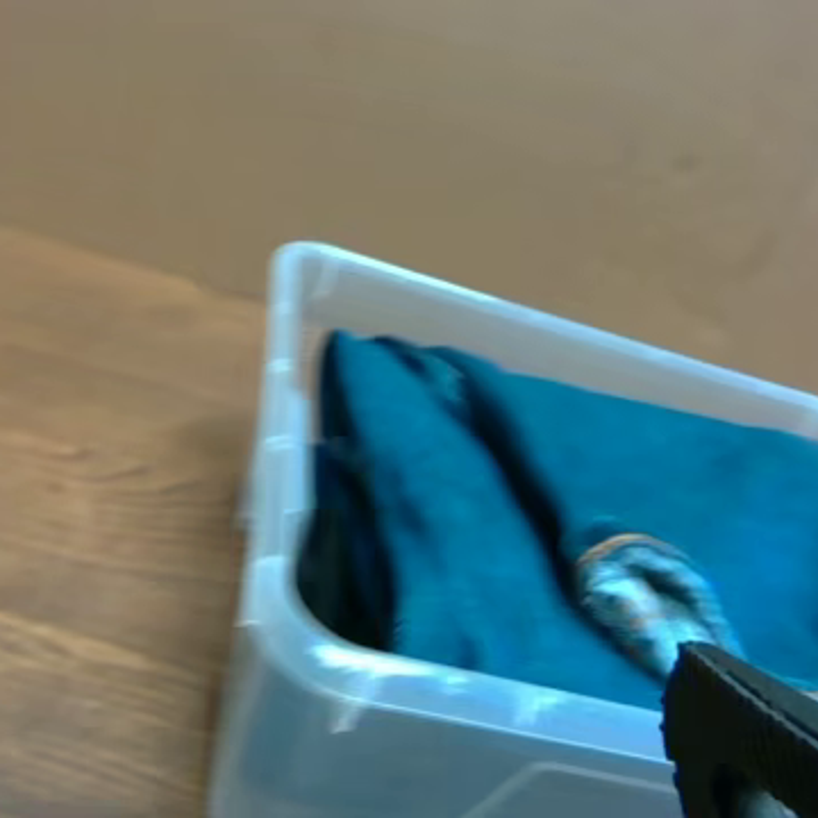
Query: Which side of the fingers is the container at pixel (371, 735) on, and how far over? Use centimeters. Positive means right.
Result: +1.9
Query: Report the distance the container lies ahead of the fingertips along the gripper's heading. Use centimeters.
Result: 7.0
